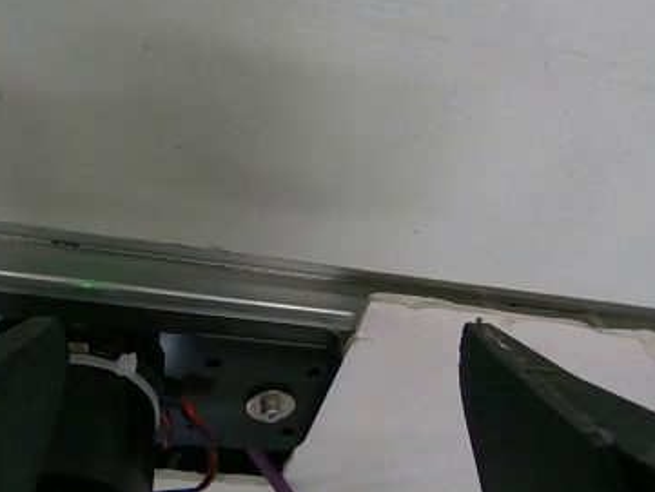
(1) Depth estimate for the metal rail at pixel (78, 269), please.
1. 0.11 m 2. 0.05 m 3. 0.24 m 4. 0.53 m
Solution: 3.
(2) Depth estimate for the spot at (559, 122), please.
1. 0.23 m 2. 0.94 m 3. 0.47 m
Solution: 1.
(3) Depth estimate for the spot at (298, 202), please.
1. 0.16 m 2. 0.35 m 3. 0.11 m 4. 0.23 m
Solution: 4.
(4) Depth estimate for the spot at (233, 169), please.
1. 0.32 m 2. 0.22 m
Solution: 2.
(5) Depth estimate for the spot at (104, 97), please.
1. 0.66 m 2. 0.36 m 3. 0.20 m
Solution: 3.
